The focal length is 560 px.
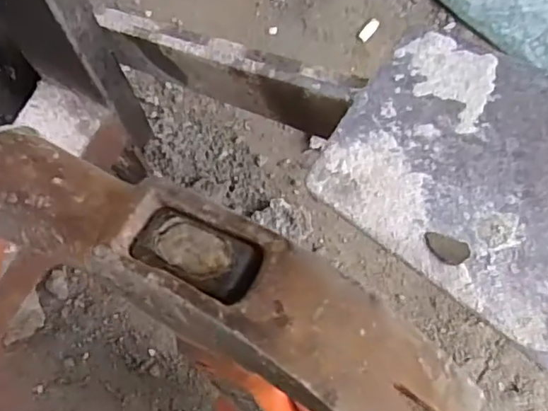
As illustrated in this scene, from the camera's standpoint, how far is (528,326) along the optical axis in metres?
0.252

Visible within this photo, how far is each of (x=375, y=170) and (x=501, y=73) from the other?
0.081 meters

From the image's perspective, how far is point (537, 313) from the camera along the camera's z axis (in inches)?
9.98

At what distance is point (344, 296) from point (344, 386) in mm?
16

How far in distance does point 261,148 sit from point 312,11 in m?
0.181

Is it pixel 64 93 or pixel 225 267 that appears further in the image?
pixel 64 93

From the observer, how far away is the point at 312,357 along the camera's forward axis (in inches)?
3.71

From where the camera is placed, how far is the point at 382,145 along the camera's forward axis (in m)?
0.293

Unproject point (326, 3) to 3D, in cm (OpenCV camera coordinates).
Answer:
(6.1, -23.0, 69.8)

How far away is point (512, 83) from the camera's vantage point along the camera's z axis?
29.5cm

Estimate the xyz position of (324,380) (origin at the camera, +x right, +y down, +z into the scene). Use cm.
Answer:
(0.9, 3.1, 9.4)

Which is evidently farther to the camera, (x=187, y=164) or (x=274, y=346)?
(x=187, y=164)

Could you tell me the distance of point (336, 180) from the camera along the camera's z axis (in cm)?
29.1

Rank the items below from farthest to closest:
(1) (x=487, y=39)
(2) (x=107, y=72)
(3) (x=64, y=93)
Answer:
(1) (x=487, y=39) → (2) (x=107, y=72) → (3) (x=64, y=93)

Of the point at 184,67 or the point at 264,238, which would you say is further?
the point at 184,67

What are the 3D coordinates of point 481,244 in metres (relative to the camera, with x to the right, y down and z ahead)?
(0.099, 0.020, 0.269)

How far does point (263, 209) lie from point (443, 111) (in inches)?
13.40

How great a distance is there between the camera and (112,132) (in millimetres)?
402

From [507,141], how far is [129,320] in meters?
0.403

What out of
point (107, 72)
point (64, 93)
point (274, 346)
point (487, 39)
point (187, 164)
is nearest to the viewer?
point (274, 346)

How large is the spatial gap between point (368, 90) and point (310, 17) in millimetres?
419

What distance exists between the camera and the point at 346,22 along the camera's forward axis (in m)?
0.686

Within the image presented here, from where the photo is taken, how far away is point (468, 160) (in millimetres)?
285
